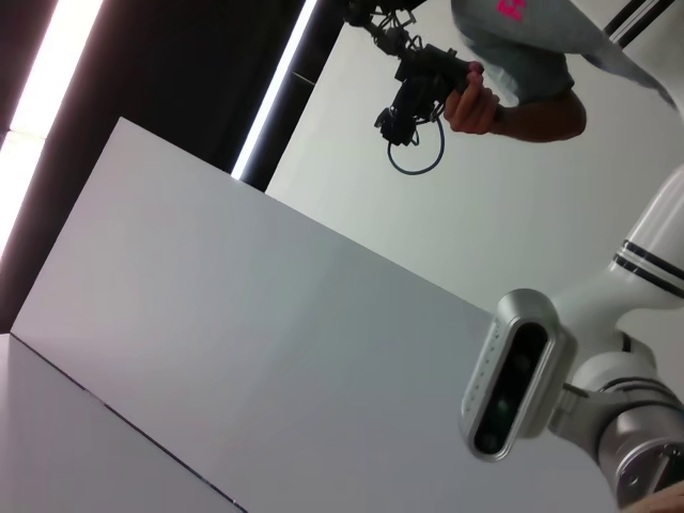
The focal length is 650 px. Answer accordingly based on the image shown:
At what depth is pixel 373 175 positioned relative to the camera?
2908 millimetres

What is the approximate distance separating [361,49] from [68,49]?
1356mm

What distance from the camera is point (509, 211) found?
260.8cm

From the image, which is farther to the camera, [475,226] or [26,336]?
[475,226]

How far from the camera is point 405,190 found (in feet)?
9.27

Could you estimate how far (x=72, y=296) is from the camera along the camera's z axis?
1054 mm

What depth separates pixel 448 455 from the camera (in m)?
0.83

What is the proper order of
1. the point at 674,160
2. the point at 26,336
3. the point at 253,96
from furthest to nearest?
the point at 253,96 → the point at 674,160 → the point at 26,336

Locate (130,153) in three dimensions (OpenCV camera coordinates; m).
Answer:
(-0.324, -0.170, 1.042)

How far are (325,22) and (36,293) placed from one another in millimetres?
3944

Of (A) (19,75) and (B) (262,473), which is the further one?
(A) (19,75)

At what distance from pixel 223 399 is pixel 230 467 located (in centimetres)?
9.6

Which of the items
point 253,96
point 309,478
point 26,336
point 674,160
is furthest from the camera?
point 253,96

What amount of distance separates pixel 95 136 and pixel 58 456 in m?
2.94

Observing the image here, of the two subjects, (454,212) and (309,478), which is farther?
(454,212)

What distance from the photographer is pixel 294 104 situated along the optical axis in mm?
4693

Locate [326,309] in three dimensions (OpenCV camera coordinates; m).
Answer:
(-0.011, 0.069, 0.905)

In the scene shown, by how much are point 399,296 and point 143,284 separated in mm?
405

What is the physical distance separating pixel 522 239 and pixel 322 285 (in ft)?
6.00

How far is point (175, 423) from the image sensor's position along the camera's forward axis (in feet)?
3.17

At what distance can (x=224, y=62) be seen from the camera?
4.10 meters

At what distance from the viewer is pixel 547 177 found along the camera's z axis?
8.380 feet

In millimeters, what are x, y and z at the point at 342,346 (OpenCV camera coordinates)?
(11, 120, 893)
